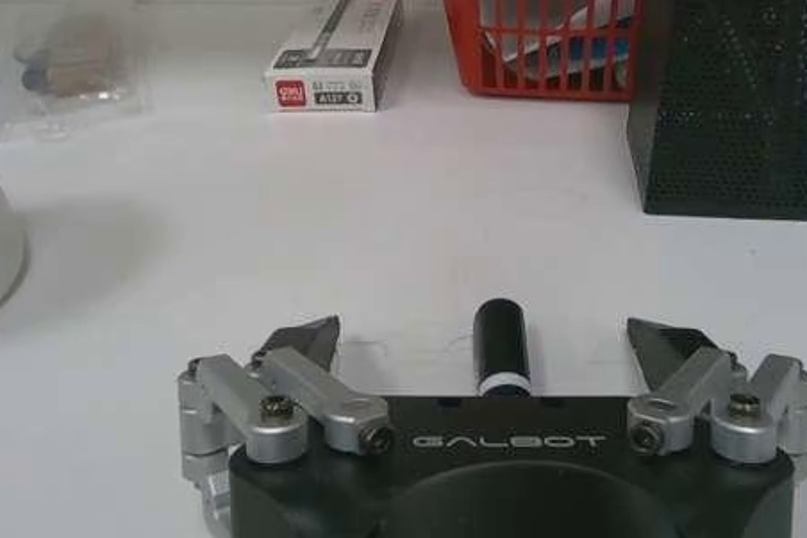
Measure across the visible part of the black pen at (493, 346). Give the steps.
True span ≈ 1.5 cm
Edge pixels: (474, 346), (525, 346)
Span in the image = 525 - 474 = 51 px
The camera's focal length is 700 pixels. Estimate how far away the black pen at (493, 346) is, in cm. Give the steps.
Distance = focal length * true span / span in the image = 700 * 1.5 / 51 = 20.6 cm
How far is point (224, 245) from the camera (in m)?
0.27
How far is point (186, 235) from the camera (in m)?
0.28
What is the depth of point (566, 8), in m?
0.33
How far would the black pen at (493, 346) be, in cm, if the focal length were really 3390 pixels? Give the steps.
Distance = focal length * true span / span in the image = 3390 * 1.5 / 51 = 99.7 cm
